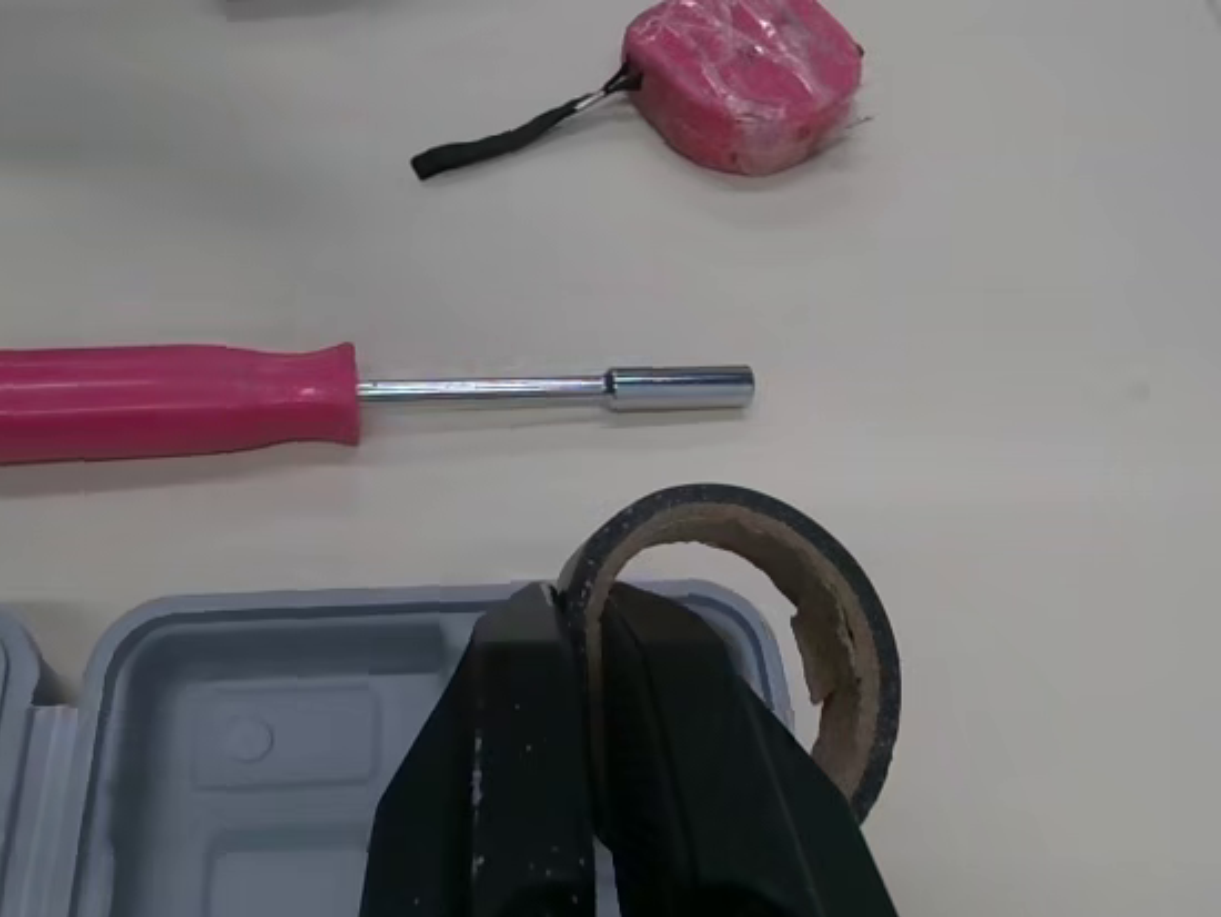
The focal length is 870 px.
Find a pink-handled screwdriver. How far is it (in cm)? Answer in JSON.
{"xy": [58, 405], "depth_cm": 17.2}
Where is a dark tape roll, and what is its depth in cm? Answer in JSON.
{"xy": [844, 633], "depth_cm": 8.8}
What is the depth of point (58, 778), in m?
0.141
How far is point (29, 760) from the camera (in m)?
0.141
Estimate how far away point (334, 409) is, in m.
0.180
